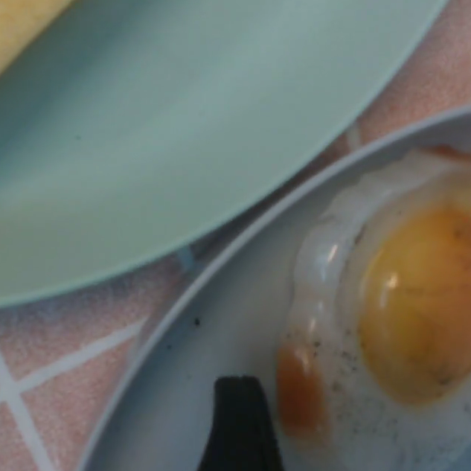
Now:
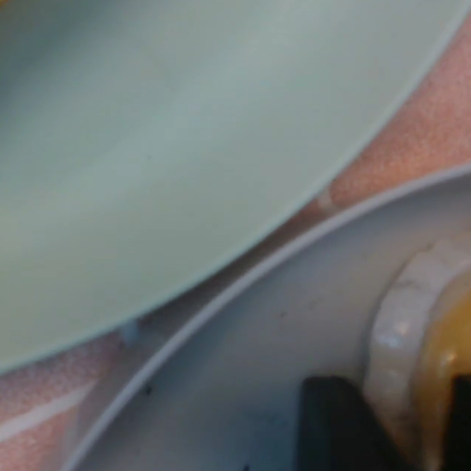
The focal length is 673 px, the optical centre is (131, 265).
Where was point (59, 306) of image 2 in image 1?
[134, 234]
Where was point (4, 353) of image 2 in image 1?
[93, 268]
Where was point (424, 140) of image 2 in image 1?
[444, 89]
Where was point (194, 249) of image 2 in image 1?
[240, 185]
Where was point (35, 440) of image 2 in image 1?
[115, 359]
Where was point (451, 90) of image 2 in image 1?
[467, 43]
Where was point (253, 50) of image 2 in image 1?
[284, 19]
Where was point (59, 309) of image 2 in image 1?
[134, 236]
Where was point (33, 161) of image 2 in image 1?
[106, 123]
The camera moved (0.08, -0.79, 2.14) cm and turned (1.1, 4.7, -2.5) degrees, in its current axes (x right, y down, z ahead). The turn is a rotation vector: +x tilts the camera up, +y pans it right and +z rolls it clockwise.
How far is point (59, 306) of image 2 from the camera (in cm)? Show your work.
In image 1: (134, 234)
Lens distortion: small
Without the rotation = (134, 234) rotated by (-1.1, -4.7, 2.5) degrees = (80, 246)
Disparity in y = 246 − 306 = -60 px
Pixels from centre = 246 − 265 = -19 px
Depth = (focal length × move down − pixels from centre × move ahead) ÷ disparity = (673 × (-0.79) − (-19) × 2.14) ÷ (-60) = (-531.67 − (-40.66)) ÷ (-60) = -491.01 ÷ (-60) = 8.2 cm
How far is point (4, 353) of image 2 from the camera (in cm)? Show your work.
In image 1: (93, 268)
Lens distortion: small
Without the rotation = (93, 268) rotated by (-1.1, -4.7, 2.5) degrees = (37, 278)
Disparity in y = 278 − 353 = -75 px
Pixels from centre = 278 − 265 = 13 px
Depth = (focal length × move down − pixels from centre × move ahead) ÷ disparity = (673 × (-0.79) − 13 × 2.14) ÷ (-75) = (-531.67 − 27.82) ÷ (-75) = -559.49 ÷ (-75) = 7.5 cm
